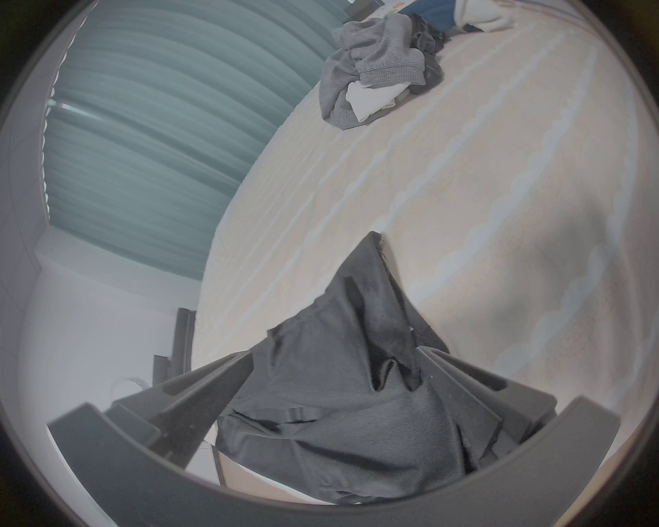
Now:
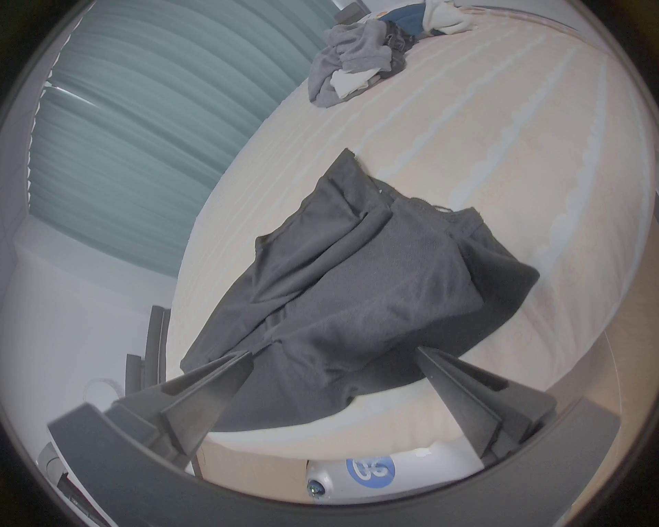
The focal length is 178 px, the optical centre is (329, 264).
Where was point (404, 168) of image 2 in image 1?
[446, 291]
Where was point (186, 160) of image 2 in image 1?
[203, 170]
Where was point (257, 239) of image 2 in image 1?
[269, 331]
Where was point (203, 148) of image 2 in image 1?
[218, 157]
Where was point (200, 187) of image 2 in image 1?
[218, 195]
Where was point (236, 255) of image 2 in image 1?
[252, 309]
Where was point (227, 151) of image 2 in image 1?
[243, 158]
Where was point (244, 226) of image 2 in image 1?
[259, 275]
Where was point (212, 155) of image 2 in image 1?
[228, 163]
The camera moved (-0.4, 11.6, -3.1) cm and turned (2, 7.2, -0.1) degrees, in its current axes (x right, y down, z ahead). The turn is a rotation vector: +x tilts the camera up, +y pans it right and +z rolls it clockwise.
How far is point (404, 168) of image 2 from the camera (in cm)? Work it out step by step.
In image 1: (446, 291)
Lens distortion: too large to triangulate
Depth by eye ≈ 15.2 cm
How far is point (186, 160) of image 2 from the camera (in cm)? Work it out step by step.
In image 1: (203, 170)
Lens distortion: too large to triangulate
Depth by eye ≈ 111.6 cm
